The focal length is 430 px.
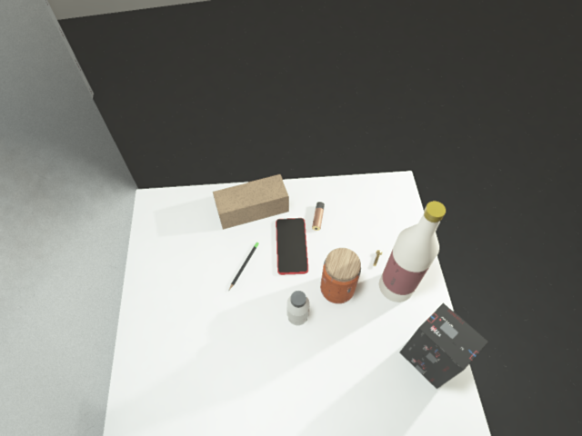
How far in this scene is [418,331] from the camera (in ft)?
2.405

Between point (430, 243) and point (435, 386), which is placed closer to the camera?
point (430, 243)

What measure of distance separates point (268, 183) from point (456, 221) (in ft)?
4.189

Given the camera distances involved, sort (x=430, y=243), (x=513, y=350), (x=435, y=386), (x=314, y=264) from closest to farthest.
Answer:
(x=430, y=243)
(x=435, y=386)
(x=314, y=264)
(x=513, y=350)

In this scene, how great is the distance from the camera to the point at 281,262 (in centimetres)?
95.4

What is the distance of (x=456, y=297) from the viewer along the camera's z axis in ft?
5.831

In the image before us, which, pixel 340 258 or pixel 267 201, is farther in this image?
pixel 267 201

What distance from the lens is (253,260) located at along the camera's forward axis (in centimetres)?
96.5

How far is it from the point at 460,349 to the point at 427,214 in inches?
9.13

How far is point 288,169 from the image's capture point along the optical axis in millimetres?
2141

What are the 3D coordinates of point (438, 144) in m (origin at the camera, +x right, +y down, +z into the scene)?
(0.767, -0.380, 2.228)

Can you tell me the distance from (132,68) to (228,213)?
1.988m

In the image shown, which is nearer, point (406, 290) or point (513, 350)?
point (406, 290)

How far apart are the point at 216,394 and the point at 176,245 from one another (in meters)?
0.344

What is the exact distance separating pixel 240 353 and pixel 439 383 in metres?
0.381

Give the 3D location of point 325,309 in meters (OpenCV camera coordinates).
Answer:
(0.072, 0.192, 0.903)

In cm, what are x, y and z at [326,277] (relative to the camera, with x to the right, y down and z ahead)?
(6.8, 11.6, 83.5)

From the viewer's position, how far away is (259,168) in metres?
2.144

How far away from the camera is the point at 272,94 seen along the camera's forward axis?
2430 millimetres

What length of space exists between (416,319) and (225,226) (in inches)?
18.40

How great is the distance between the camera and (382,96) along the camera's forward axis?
242.2cm

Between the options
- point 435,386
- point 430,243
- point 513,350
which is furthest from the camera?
point 513,350

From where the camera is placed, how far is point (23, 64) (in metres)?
0.601
